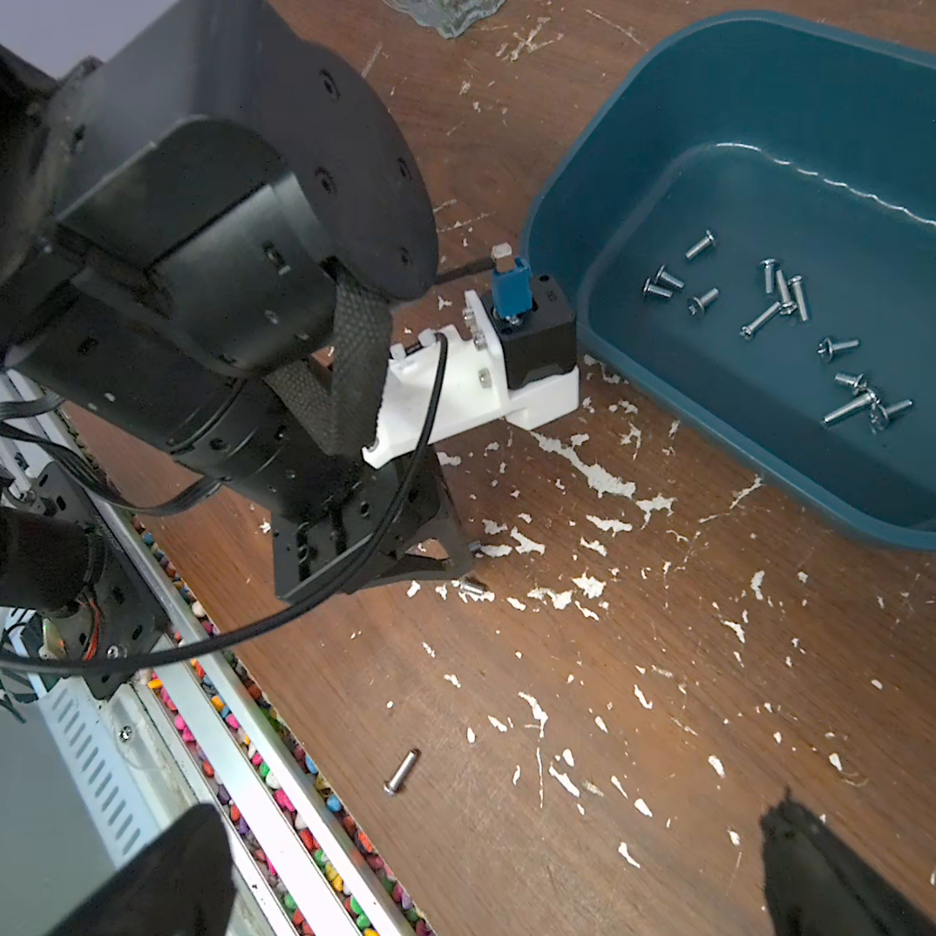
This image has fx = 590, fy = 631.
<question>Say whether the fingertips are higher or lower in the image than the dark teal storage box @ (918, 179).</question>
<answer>lower</answer>
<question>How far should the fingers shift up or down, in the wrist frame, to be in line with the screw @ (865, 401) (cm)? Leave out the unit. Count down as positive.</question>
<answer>-0.8</answer>
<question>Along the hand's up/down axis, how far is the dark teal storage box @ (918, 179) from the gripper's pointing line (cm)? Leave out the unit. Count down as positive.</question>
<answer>-9.4</answer>
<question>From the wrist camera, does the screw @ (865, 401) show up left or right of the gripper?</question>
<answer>right</answer>
